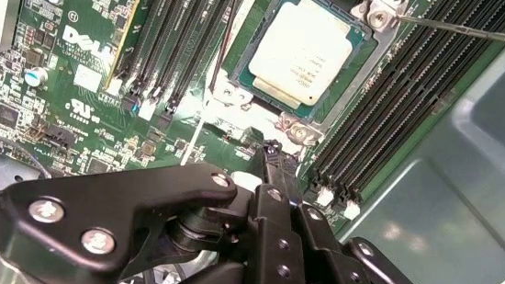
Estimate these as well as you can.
**Give the depth of the seated cpu relative to the camera. Report lengths in millimeters.**
184

**Can you estimate how wide the seated cpu actually is (millimeters)?**
43

